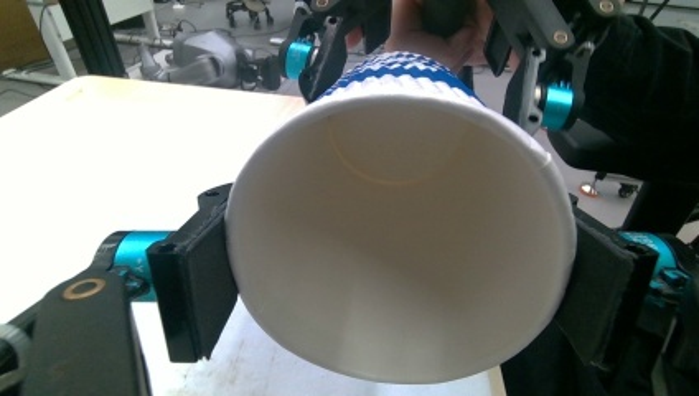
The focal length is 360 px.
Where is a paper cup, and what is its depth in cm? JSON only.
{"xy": [340, 183], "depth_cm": 10.2}
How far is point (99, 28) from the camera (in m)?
1.088
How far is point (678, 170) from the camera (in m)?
0.297
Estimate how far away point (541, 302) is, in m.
0.076
